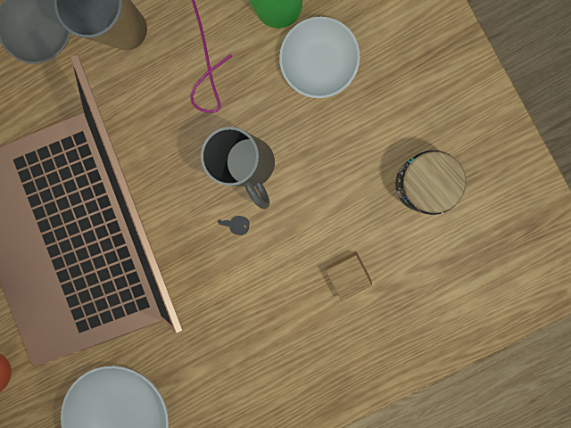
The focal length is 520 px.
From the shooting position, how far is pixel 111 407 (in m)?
0.763

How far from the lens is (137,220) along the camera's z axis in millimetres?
559

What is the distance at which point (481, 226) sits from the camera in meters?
0.681

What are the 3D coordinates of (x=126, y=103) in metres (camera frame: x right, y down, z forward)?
(-0.223, -0.155, 0.745)

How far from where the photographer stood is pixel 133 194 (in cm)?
74.9

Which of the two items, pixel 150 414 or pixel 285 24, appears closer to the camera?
pixel 285 24

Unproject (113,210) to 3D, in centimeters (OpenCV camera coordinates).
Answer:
(-23.9, -0.4, 74.2)

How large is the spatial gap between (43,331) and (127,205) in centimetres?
32.4

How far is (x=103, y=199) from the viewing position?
74.2 centimetres

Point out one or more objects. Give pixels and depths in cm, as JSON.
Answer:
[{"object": "mug", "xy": [238, 160], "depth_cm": 72.1}, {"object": "key", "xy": [236, 225], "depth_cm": 72.6}, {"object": "bowl", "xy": [31, 30], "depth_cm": 75.7}]

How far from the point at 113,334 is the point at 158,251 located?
0.438 feet

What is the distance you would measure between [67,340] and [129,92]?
1.189 feet

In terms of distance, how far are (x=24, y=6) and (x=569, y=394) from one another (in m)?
1.412

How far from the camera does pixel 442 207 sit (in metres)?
0.576

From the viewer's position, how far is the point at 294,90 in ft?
2.330

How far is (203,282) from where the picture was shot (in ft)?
2.427

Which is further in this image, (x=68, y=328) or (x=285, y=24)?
(x=68, y=328)
